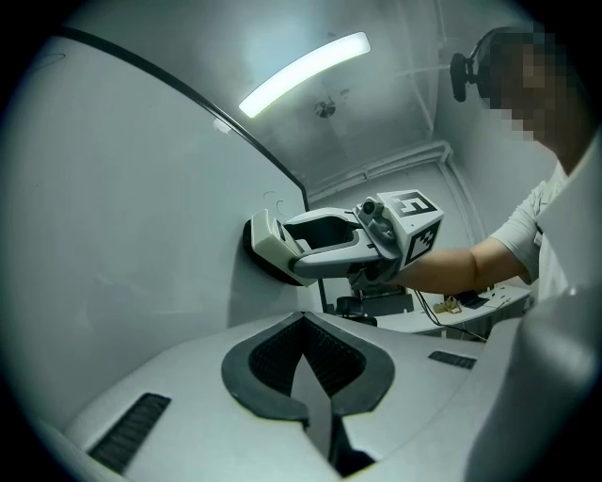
**Question:** Estimate how far from the lens pixel x=286, y=260 is. Give it in centimeters. Round it. Tell me briefly.
**Answer:** 14 centimetres or so.

**Question:** Identify whichever of pixel x=319, y=311 and pixel x=191, y=205 lies farther from the camera. Tell me briefly.
**Answer:** It would be pixel x=319, y=311.

**Question:** How far from the camera would you say the eraser at x=263, y=248 is in centimeters? Round it. Tell me briefly.
**Answer:** Somewhere near 13 centimetres.

**Question:** Which is nearest the camera out of pixel x=298, y=296 and pixel x=267, y=233? Tell me briefly.
**Answer:** The closer one is pixel x=267, y=233.

